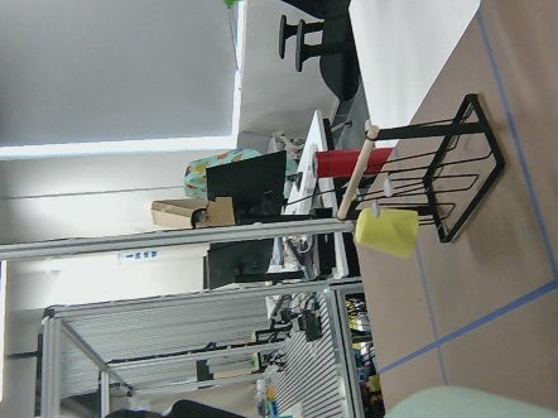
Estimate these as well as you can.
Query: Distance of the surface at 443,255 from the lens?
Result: approx. 98.5cm
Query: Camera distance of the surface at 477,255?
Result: approx. 86.5cm
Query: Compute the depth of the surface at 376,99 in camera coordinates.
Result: approx. 159.3cm
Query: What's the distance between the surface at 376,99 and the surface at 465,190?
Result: approx. 76.0cm
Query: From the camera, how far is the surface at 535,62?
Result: approx. 68.1cm
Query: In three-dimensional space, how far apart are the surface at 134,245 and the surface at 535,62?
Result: approx. 106.9cm
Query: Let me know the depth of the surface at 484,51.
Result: approx. 79.7cm
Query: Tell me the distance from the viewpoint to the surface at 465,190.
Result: approx. 88.4cm
